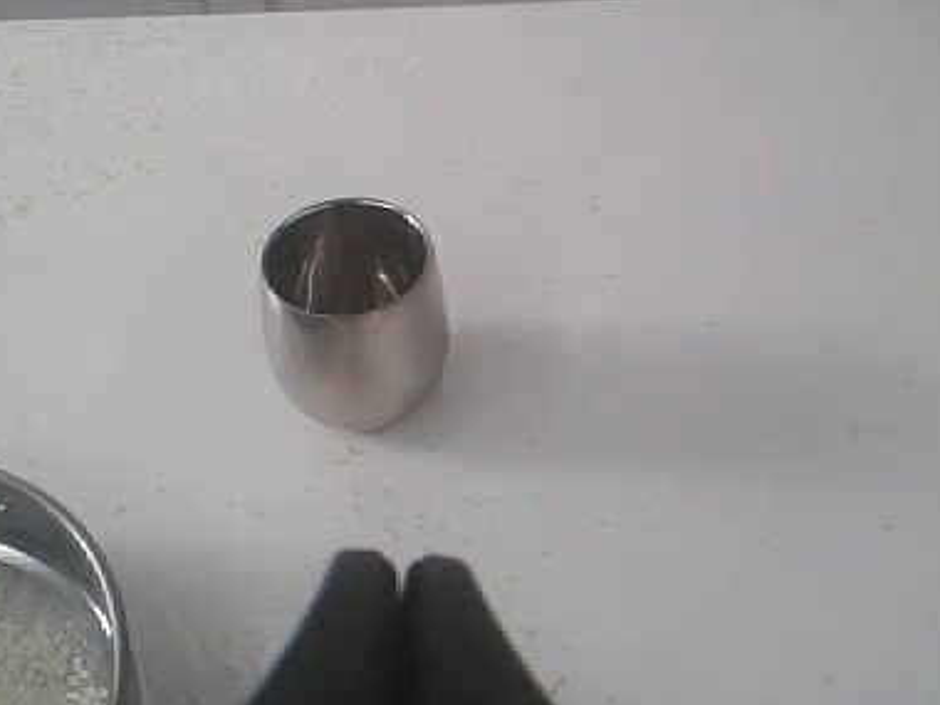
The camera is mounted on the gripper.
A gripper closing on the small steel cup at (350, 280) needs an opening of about 7.0 cm.
